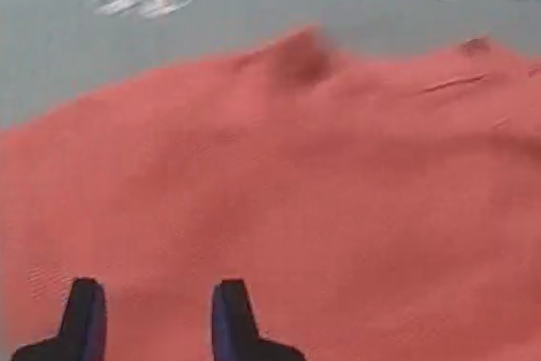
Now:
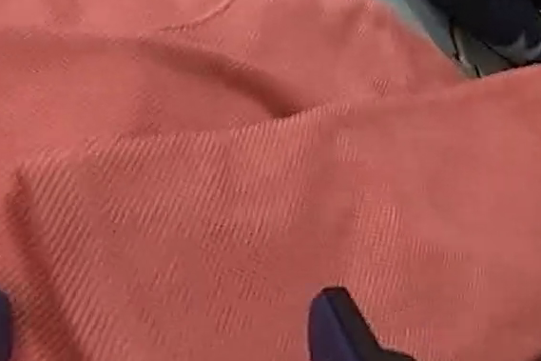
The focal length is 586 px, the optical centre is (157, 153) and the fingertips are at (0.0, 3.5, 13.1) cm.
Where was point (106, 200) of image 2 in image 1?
[463, 250]
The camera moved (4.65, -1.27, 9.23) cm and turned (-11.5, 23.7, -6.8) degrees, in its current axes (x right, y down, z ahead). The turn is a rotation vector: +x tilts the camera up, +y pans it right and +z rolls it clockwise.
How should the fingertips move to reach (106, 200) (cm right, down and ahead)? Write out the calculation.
Match in image 1: (463, 250)
Lens distortion: too large to triangulate
Estimated depth ~ 13.1 cm
Right of the camera = (x - centre x) * depth / focal length = (106 - 157) * 13.1 / 586 = -1.1 cm
Down from the camera = (y - centre y) * depth / focal length = (200 - 153) * 13.1 / 586 = 1.1 cm
Offset = (right, down, depth) - fingertips = (-1.1, 1.1, 13.1) - (0.0, 3.5, 13.1) = (-1.1, -2.4, 0.0) cm
Is that point where the fingertips would close? no
